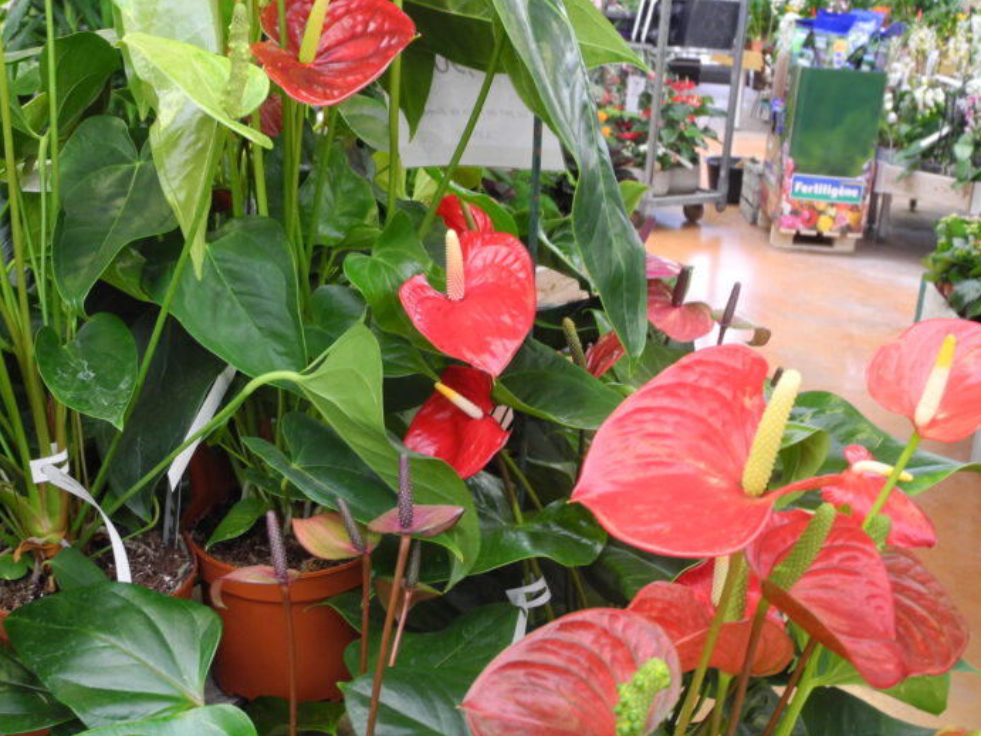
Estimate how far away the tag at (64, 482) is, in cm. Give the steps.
Edge pixels: (43, 457), (127, 583)
True span ≈ 11.9 cm
Apparent span = √((127 - 43)² + (583 - 457)²) = 151 px
Focal length ≈ 1180 px
Depth = focal length × true span / apparent span = 1180 × 11.9 / 151 = 93.0 cm
